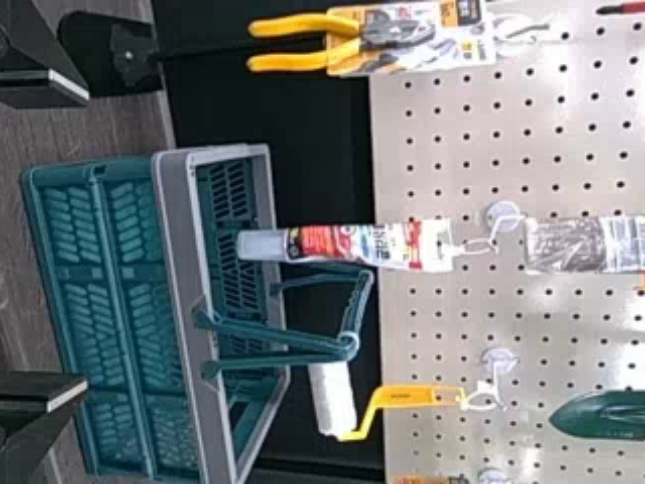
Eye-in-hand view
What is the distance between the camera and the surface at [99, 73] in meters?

0.440 m from the camera.

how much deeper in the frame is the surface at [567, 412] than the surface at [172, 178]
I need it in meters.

The gap is 0.116 m.

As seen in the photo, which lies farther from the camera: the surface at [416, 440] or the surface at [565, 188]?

The more distant is the surface at [416, 440].

